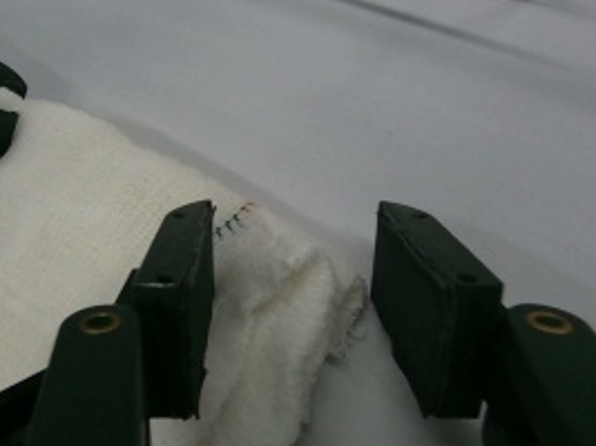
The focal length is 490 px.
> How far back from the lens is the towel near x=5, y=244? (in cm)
10.7
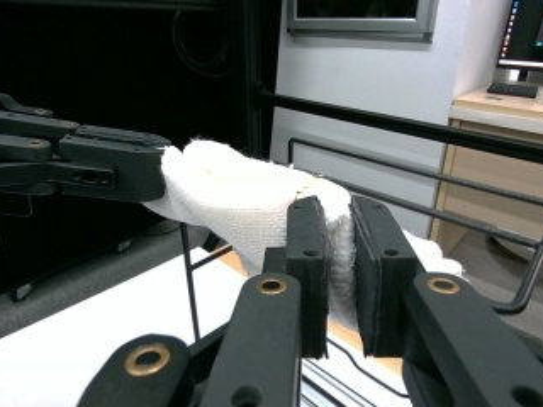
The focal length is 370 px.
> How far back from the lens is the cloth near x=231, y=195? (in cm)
12.7
